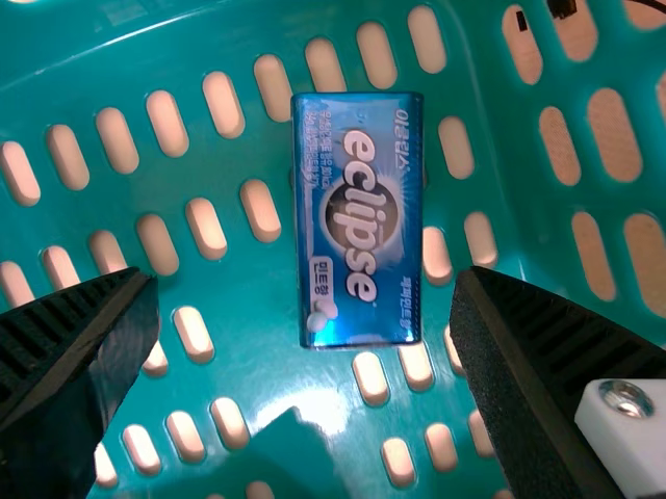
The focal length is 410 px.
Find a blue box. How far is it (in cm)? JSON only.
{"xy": [359, 125], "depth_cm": 11.2}
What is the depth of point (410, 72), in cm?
13.7
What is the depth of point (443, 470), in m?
0.161
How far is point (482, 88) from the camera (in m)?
0.137
